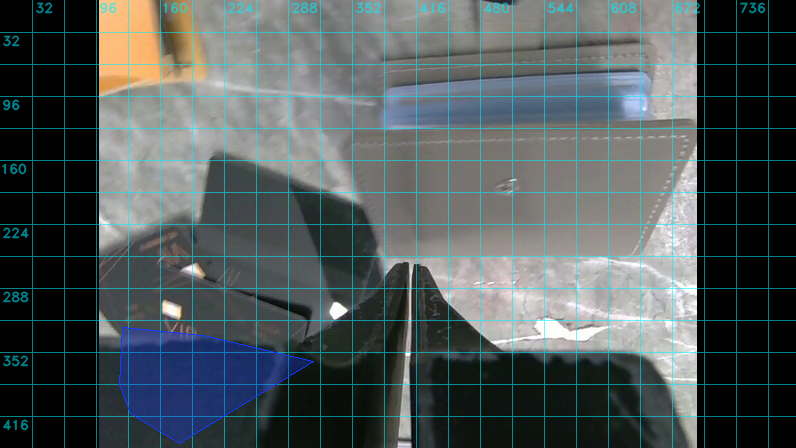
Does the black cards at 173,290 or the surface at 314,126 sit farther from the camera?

black cards at 173,290

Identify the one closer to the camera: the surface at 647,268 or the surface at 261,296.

surface at 647,268

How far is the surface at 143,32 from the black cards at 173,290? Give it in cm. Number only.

12.7

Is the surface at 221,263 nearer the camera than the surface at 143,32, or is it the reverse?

surface at 143,32

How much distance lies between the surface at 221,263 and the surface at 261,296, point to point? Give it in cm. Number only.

2.5

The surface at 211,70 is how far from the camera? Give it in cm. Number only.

17.7

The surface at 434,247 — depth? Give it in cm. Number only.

17.0

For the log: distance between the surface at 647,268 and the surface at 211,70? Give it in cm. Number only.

20.9

